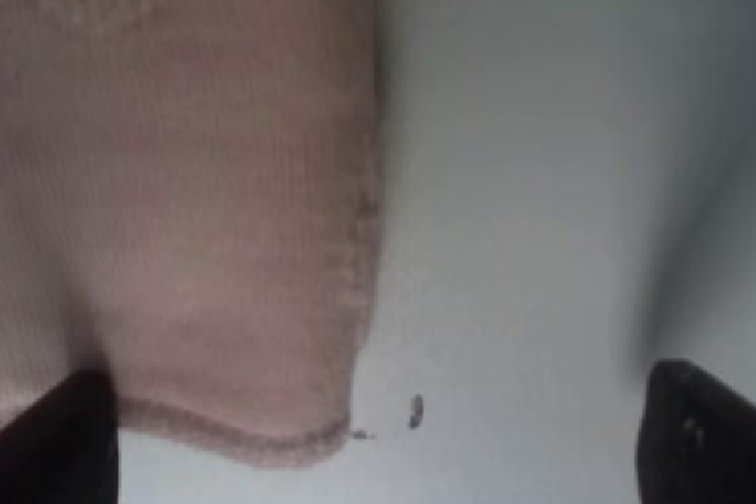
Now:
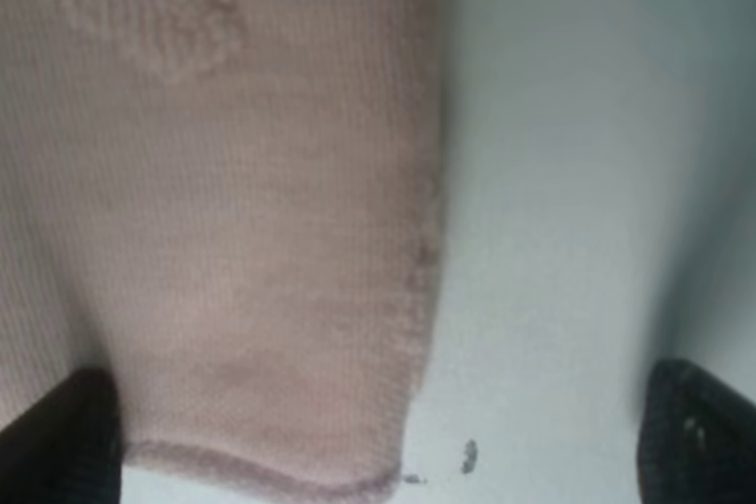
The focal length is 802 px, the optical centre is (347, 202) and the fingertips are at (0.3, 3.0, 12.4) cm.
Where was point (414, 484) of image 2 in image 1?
[362, 440]
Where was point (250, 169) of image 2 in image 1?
[181, 124]
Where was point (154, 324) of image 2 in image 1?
[94, 281]
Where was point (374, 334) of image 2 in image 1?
[317, 288]
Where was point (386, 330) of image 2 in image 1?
[329, 284]
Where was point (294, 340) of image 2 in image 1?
[238, 296]
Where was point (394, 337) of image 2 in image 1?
[337, 290]
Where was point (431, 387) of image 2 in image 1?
[378, 342]
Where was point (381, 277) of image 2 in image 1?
[322, 231]
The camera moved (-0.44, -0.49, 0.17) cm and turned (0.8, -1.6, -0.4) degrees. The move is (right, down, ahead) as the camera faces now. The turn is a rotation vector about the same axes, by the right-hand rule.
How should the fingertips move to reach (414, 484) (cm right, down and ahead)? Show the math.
Same point in image 1: (362, 440)
Lens distortion: small
Without the rotation = (362, 440) rotated by (-0.8, 1.6, 0.4) degrees = (383, 453)
Parallax in x = 383 − 414 = -31 px
Pixels from centre = 383 − 347 = 36 px
Depth = (focal length × move right − pixels from centre × move ahead) ÷ parallax = (802 × (-0.44) − 36 × 0.17) ÷ (-31) = (-352.88 − 6.12) ÷ (-31) = -359 ÷ (-31) = 11.6 cm
Right of the camera = (x − centre x) × depth ÷ focal length = (414 − 347) × 11.6 ÷ 802 = 1.0 cm
Down from the camera = (y − centre y) × depth ÷ focal length = (484 − 202) × 11.6 ÷ 802 = 4.1 cm
Offset = (right, down, depth) − fingertips = (1.0, 4.1, 11.6) − (0.3, 3.0, 12.4) = (0.7, 1.1, -0.8) cm
If I closed now, would that point be between the fingertips? yes
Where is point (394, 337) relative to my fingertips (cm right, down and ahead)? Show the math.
Same point in image 1: (337, 290)
Lens distortion: small
Without the rotation = (337, 290) rotated by (-0.8, 1.6, 0.4) degrees = (359, 301)
Parallax in y = 301 − 337 = -36 px
Pixels from centre = 301 − 202 = 99 px
Depth = (focal length × move down − pixels from centre × move ahead) ÷ parallax = (802 × (-0.49) − 99 × 0.17) ÷ (-36) = (-392.98 − 16.83) ÷ (-36) = -409.81 ÷ (-36) = 11.4 cm
Right of the camera = (x − centre x) × depth ÷ focal length = (394 − 347) × 11.4 ÷ 802 = 0.7 cm
Down from the camera = (y − centre y) × depth ÷ focal length = (337 − 202) × 11.4 ÷ 802 = 1.9 cm
Offset = (right, down, depth) − fingertips = (0.7, 1.9, 11.4) − (0.3, 3.0, 12.4) = (0.4, -1.1, -1.0) cm
If I closed now, would that point be between the fingertips? maybe
